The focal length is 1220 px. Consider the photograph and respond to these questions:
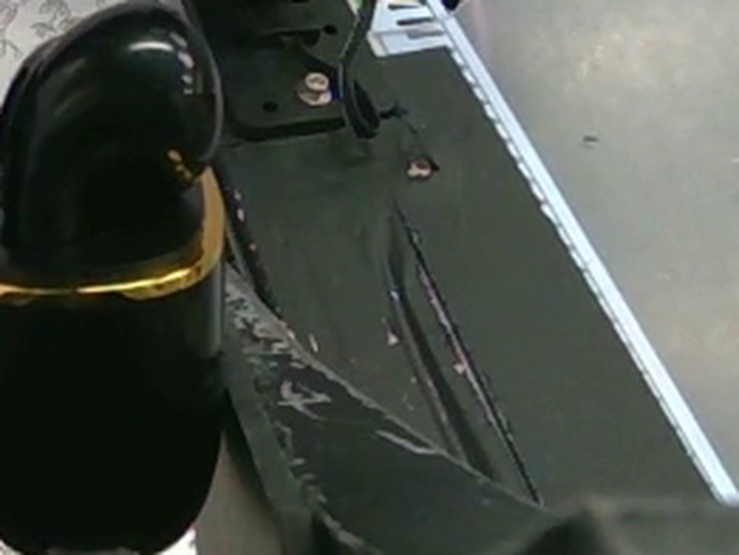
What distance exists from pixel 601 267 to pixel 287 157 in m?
0.125

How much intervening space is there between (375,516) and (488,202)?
42.3 centimetres

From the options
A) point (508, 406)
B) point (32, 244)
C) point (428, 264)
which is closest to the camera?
point (32, 244)

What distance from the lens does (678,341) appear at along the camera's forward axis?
1.562 feet

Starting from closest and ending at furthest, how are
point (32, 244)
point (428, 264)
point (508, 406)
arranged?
point (32, 244), point (508, 406), point (428, 264)

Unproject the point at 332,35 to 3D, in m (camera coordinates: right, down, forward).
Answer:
(-0.016, -0.104, 0.527)

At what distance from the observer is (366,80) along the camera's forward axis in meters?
0.519

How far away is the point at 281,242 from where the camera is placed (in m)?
0.464

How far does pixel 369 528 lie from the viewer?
0.073 meters

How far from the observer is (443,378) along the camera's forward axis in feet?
1.460

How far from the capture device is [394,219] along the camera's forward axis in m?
0.481

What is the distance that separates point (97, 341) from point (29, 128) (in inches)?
0.63

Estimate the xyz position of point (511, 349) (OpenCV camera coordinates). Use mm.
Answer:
(47, 24, 455)

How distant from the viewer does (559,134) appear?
0.530m

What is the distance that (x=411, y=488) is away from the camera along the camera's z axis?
8.3 cm

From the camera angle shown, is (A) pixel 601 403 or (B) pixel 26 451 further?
(A) pixel 601 403

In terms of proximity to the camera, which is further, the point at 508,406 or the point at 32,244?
the point at 508,406

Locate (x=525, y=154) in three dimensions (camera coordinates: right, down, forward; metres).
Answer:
(0.061, -0.051, 0.518)

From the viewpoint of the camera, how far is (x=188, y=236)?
0.294ft

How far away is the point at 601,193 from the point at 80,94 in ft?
1.454

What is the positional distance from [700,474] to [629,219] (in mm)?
110

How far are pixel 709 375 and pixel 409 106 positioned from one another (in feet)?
0.502
